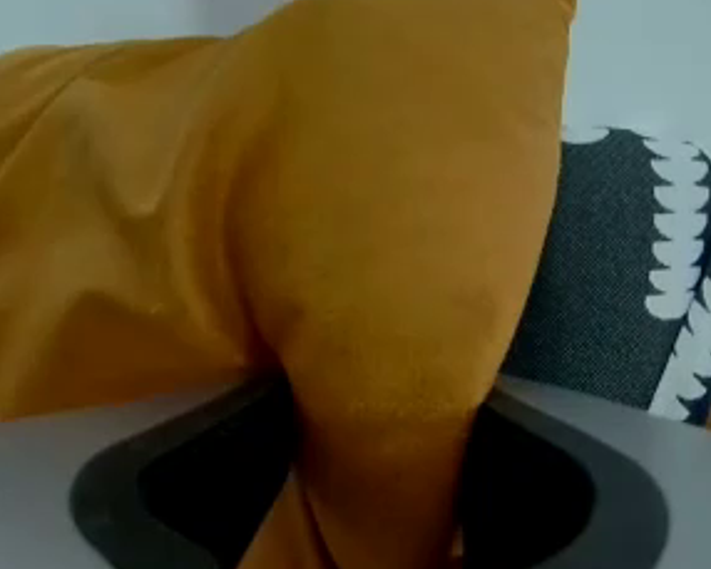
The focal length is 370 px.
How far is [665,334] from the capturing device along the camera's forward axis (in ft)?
0.67

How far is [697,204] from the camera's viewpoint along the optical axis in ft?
0.59

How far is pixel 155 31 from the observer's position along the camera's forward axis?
0.897 ft

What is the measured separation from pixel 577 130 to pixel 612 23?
0.08m

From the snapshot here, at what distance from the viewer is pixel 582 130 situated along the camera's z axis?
20.4 cm

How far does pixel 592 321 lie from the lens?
21.8 centimetres

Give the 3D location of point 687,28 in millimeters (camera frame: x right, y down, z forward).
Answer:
(231, -162, 162)

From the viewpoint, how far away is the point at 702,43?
6.46 inches

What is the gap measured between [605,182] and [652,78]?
0.313ft

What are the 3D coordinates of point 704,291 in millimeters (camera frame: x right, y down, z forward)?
(221, 17, 189)

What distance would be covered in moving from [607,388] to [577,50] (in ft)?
0.76

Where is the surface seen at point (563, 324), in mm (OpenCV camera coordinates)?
(131, 30, 224)

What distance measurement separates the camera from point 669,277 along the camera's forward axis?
19.6cm

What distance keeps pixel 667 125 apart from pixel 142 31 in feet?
1.51

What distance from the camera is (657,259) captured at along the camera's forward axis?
7.72 inches

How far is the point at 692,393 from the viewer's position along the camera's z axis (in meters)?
0.19

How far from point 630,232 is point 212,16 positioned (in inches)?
14.03
